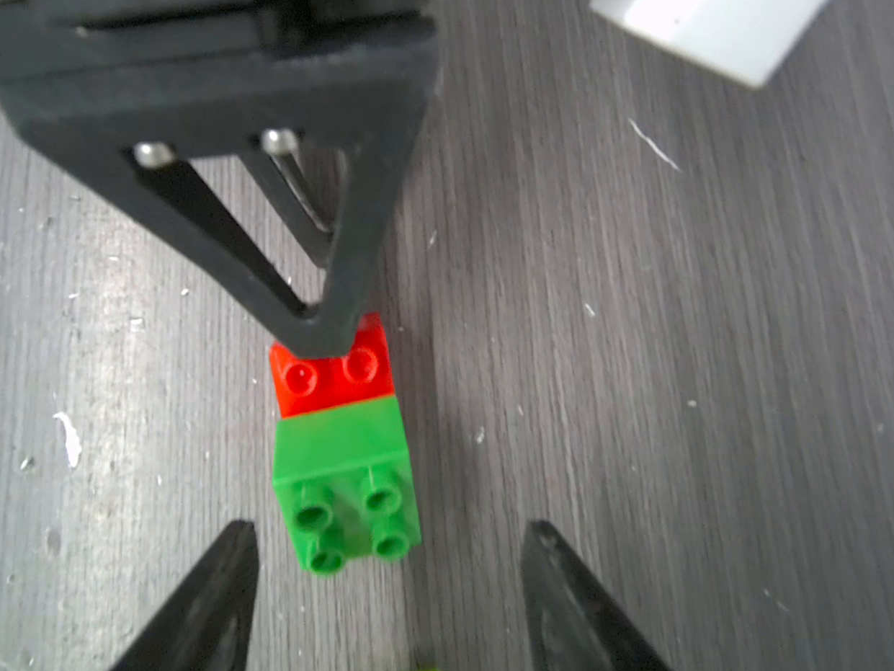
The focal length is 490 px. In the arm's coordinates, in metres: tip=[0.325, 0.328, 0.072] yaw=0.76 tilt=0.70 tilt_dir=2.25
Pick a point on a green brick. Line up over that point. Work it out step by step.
Green brick: at (343, 476)
Spot straight below the gripper: (401, 519)
Offset right in the picture ≈ -0.013 m
Offset up in the picture ≈ 0.010 m
Picture right, in the arm's axes = (cos(yaw), sin(yaw)) = (cos(0.76), sin(0.76)) = (0.725, 0.689)
Picture up, in the arm's axes = (-sin(yaw), cos(yaw)) = (-0.689, 0.725)
Move = offset right × picture right + offset up × picture up = -0.013 × (0.725, 0.689) + 0.010 × (-0.689, 0.725) = (-0.016, -0.002) m
New position = tip + move = (0.325, 0.328) + (-0.016, -0.002) = (0.309, 0.326) m
Distance to move = √((-0.016)² + (-0.002)²) = 0.016 m
Lined up before moving (within 0.02 m)? 0.016 < 0.02, so yes
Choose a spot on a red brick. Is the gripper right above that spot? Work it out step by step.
Red brick: at (331, 386)
Spot straight below the gripper: (401, 519)
Offset right in the picture ≈ -0.018 m
Offset up in the picture ≈ 0.028 m
Picture right, in the arm's axes = (cos(yaw), sin(yaw)) = (cos(0.76), sin(0.76)) = (0.725, 0.689)
Picture up, in the arm's axes = (-sin(yaw), cos(yaw)) = (-0.689, 0.725)
Move = offset right × picture right + offset up × picture up = -0.018 × (0.725, 0.689) + 0.028 × (-0.689, 0.725) = (-0.032, 0.008) m
New position = tip + move = (0.325, 0.328) + (-0.032, 0.008) = (0.293, 0.336) m
Distance to move = √((-0.032)² + 0.008²) = 0.033 m
Lined up (within 0.02 m)? 0.033 ≥ 0.02, so no
